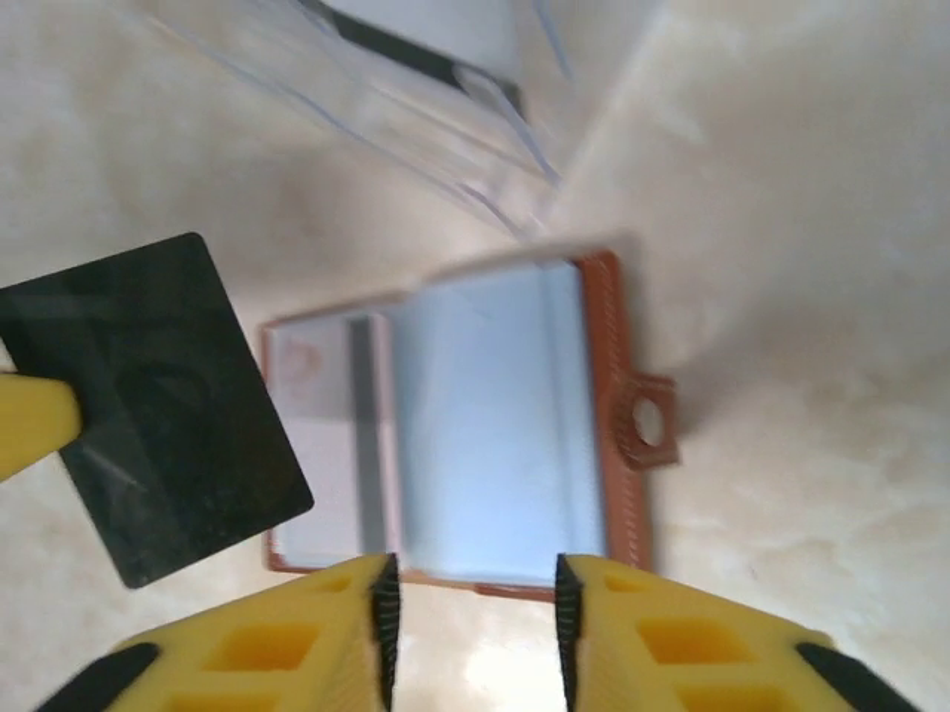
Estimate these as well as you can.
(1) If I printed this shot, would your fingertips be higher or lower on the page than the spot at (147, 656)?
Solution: higher
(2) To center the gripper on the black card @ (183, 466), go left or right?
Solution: left
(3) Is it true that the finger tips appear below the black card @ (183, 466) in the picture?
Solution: yes
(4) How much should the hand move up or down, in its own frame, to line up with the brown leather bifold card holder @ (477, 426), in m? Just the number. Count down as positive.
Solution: 0.029
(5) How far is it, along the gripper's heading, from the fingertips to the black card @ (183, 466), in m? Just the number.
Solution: 0.063
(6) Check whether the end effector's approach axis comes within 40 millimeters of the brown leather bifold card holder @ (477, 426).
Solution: yes
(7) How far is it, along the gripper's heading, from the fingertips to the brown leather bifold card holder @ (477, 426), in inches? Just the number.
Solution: 3.7
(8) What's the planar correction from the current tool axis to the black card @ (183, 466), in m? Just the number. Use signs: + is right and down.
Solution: [-0.081, 0.023]
